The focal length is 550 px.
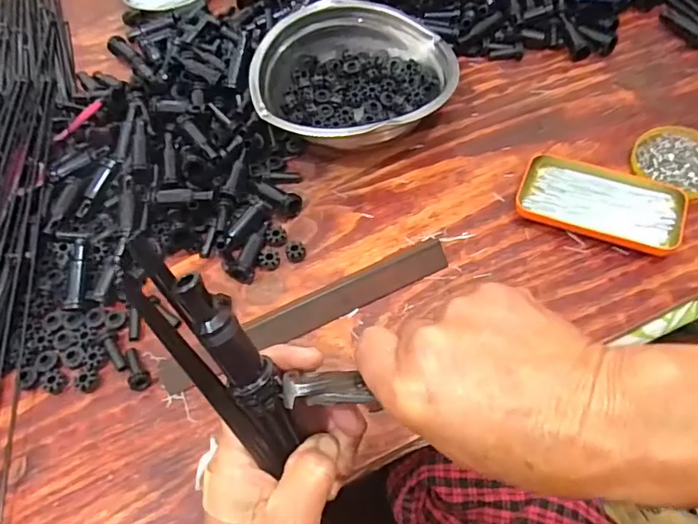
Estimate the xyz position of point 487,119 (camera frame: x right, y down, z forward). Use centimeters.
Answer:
(15.3, -15.8, 59.9)

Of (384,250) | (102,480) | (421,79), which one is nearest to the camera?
(102,480)

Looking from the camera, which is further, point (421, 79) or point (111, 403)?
point (421, 79)

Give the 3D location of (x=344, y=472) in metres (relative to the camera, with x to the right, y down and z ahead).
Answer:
(-0.002, 0.109, 0.283)

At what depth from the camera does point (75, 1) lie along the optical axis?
0.818 meters

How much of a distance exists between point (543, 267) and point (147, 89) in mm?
482

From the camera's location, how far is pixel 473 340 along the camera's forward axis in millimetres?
217

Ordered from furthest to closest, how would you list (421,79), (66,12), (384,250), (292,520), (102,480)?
(66,12)
(421,79)
(384,250)
(102,480)
(292,520)

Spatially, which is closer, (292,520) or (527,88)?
(292,520)

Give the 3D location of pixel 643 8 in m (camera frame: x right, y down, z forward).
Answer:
(0.363, -0.312, 0.663)

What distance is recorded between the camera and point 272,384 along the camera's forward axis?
0.832 feet

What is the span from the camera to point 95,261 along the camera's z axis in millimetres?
520

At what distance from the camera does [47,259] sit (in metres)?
0.525

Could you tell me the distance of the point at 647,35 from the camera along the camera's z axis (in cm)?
64.5

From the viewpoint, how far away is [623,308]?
0.462 m

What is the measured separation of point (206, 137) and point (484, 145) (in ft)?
0.957

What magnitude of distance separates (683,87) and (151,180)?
588 millimetres

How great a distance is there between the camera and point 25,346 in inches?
19.17

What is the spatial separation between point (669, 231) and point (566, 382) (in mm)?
364

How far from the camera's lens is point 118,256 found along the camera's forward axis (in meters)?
0.521

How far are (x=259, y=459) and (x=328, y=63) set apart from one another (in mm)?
481

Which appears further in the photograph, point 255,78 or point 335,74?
point 335,74

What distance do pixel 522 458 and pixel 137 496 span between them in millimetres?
333
